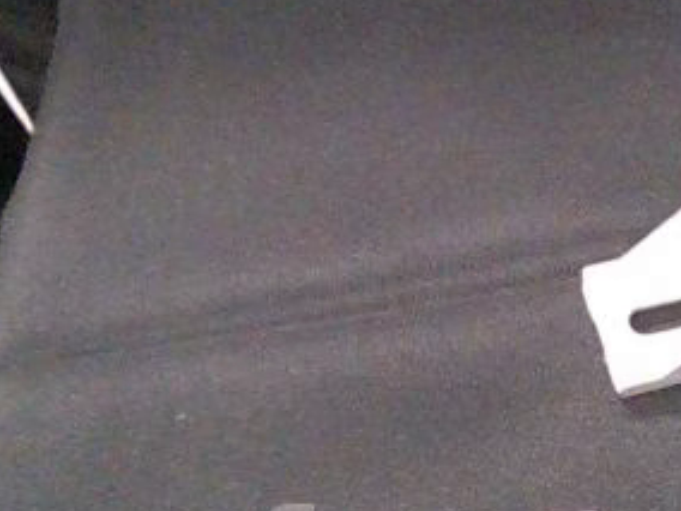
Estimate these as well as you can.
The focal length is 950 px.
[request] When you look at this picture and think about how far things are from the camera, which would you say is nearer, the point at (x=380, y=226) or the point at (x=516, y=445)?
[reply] The point at (x=516, y=445).
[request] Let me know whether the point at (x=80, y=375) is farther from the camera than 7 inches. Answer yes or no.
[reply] Yes.
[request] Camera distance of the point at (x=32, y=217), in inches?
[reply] 11.7 inches.
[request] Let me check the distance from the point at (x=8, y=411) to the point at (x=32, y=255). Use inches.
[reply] 2.0 inches.
